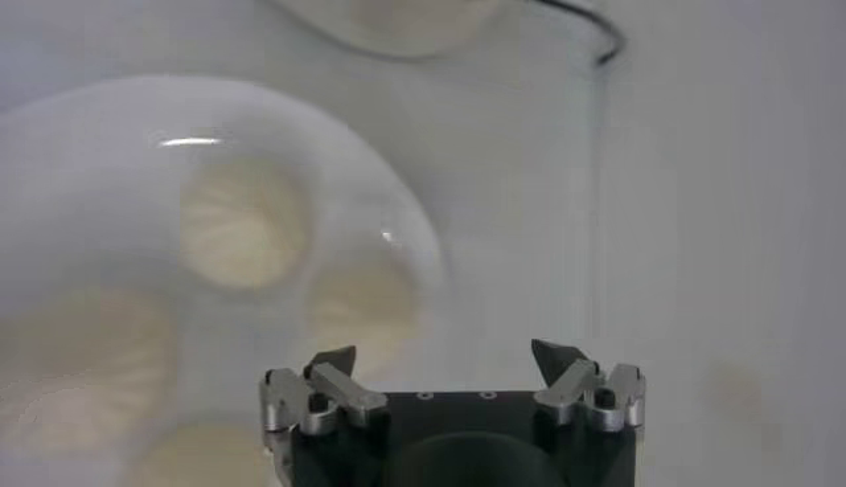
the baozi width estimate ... 79 mm.
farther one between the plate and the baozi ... The baozi.
